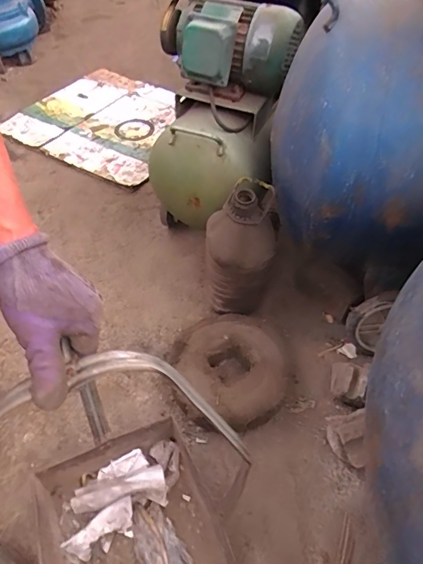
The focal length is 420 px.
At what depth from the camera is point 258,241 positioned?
0.816 metres

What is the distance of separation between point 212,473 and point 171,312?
398mm

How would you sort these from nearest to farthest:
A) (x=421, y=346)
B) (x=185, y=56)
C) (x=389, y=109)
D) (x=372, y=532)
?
(x=421, y=346)
(x=389, y=109)
(x=372, y=532)
(x=185, y=56)

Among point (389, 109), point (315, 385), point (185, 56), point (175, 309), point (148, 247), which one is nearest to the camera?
point (389, 109)

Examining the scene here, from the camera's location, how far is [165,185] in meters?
0.967

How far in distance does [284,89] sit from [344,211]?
1.139 ft

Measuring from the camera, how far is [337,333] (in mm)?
982

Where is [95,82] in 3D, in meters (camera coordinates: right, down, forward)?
(-0.523, -0.897, 1.874)

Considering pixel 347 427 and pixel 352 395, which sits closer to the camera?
pixel 347 427

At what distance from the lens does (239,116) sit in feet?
2.907

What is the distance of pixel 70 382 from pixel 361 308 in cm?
68.8

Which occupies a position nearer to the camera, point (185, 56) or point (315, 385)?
point (185, 56)

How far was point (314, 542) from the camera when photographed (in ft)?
2.314

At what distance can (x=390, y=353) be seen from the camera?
465 millimetres

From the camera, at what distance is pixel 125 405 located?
0.861 metres

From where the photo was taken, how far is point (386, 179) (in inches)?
24.29

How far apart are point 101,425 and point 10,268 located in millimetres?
443

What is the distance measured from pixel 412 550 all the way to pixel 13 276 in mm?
420

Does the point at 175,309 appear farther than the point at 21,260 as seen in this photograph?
Yes

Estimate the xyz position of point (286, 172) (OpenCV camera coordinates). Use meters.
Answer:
(0.136, -0.199, 0.759)

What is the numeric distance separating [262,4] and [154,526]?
0.984m

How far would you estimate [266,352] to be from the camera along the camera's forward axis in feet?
2.888

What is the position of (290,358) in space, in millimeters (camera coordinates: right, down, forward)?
(184, 177, 968)
